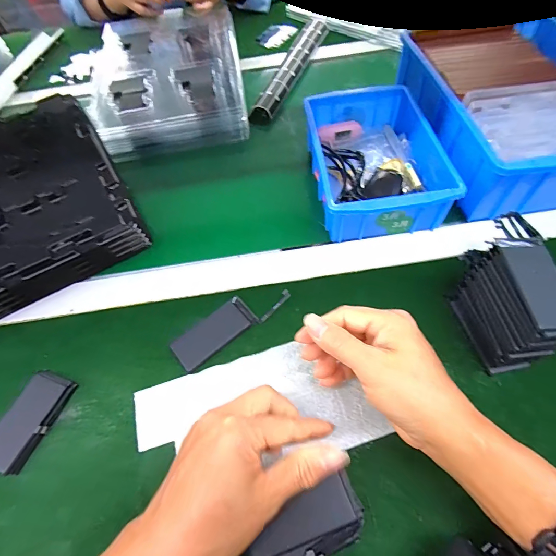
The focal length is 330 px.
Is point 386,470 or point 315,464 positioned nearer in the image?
point 315,464

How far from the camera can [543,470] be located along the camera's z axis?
190 millimetres

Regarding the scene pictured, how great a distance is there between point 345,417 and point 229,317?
14.0cm

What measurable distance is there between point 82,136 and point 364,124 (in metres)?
0.35

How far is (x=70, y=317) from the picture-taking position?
35.1cm

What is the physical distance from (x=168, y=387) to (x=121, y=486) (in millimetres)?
80

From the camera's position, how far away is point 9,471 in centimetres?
26.5

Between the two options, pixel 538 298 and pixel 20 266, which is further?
pixel 20 266

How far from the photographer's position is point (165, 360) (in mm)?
316

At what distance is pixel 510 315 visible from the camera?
258 mm

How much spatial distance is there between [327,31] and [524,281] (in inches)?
23.88

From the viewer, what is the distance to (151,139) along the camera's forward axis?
0.49 m

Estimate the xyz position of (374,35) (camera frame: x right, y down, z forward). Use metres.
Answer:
(0.183, -0.461, 0.632)

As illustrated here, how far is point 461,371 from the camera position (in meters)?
0.29

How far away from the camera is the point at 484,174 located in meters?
0.33

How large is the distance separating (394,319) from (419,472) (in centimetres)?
12.3

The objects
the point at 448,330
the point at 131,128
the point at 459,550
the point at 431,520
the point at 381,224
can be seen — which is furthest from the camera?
the point at 131,128

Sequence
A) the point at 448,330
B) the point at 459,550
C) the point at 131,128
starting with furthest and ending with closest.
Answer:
the point at 131,128 → the point at 448,330 → the point at 459,550

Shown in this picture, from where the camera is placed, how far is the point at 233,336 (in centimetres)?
32.1

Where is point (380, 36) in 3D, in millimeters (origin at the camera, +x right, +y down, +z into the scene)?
(194, -456, 629)

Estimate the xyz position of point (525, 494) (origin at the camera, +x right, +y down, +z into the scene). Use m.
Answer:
(0.137, 0.120, 0.184)

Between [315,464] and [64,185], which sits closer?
[315,464]

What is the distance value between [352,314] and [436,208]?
0.558 feet
